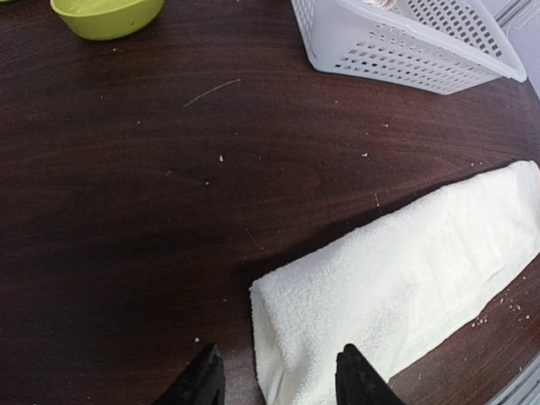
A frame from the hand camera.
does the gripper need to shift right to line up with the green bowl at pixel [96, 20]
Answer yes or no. no
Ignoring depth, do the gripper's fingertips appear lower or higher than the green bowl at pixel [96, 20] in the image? lower
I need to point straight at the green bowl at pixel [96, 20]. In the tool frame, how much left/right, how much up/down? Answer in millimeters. left: 143mm / up: 157mm
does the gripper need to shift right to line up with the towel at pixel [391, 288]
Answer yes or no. yes
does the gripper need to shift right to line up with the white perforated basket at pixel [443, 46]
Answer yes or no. yes
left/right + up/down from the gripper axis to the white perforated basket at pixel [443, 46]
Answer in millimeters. right: 116mm / up: 129mm
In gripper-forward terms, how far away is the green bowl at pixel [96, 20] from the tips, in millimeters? 139mm
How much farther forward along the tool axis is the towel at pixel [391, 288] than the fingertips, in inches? 3.5in
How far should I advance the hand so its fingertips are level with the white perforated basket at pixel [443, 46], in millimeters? 128mm
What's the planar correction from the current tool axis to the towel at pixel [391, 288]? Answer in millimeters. right: 81mm / down: 44mm
